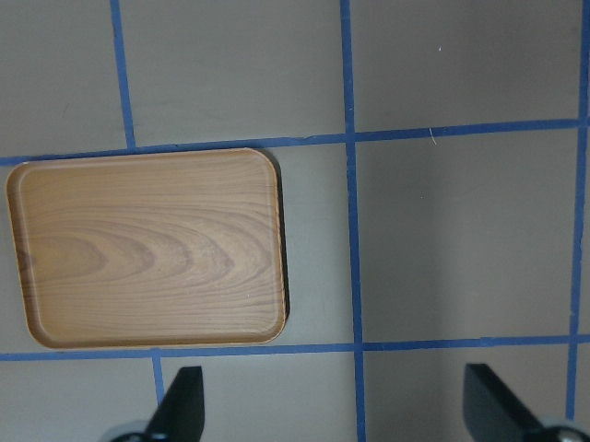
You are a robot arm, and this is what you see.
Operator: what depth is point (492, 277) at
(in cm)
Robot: Maybe 47.5 centimeters.
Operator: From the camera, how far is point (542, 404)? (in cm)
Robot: Close to 49.5 centimeters.
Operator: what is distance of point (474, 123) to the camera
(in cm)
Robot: 45.1 centimeters.
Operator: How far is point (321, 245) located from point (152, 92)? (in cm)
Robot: About 25.1 centimeters, straight-line.
